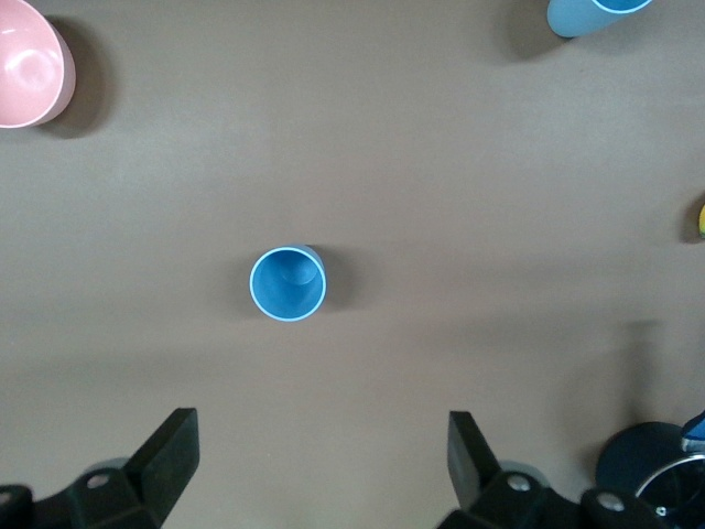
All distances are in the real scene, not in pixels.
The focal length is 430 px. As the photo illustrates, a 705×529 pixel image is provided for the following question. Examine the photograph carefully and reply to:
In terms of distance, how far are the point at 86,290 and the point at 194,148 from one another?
23.5 centimetres

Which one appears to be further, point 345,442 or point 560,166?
point 345,442

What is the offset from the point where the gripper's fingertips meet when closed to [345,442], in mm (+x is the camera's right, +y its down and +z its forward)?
(-3, 185, 425)

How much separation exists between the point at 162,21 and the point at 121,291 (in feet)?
1.085

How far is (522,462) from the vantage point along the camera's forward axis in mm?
594

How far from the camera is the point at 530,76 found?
0.497m

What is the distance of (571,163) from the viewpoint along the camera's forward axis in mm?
516

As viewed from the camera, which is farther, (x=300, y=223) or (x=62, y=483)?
(x=62, y=483)

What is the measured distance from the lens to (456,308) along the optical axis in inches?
21.71

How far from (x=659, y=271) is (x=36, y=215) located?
2.602 ft

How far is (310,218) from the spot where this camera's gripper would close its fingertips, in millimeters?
388

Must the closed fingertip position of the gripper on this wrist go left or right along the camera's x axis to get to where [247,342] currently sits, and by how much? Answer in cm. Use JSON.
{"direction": "left", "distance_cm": 13.1}

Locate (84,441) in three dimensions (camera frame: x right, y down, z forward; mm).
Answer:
(-379, 245, 590)

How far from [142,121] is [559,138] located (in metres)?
0.502

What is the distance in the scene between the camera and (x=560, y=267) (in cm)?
54.1

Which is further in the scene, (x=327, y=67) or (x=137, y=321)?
(x=137, y=321)

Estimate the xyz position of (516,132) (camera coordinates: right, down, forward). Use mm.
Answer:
(193, -160, 510)

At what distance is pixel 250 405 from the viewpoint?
22.77 inches

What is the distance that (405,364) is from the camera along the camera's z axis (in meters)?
0.566

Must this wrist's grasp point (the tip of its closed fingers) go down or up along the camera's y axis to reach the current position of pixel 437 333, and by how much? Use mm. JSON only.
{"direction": "down", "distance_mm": 28}

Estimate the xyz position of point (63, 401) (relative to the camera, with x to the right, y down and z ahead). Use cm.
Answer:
(-40.0, 18.6, 57.9)

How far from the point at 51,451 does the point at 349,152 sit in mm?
584

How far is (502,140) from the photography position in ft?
1.678

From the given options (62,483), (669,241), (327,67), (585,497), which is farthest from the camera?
(62,483)

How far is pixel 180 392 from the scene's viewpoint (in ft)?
1.888

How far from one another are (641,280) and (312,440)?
1.590 feet

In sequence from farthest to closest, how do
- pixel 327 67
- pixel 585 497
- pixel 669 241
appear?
pixel 669 241 > pixel 327 67 > pixel 585 497
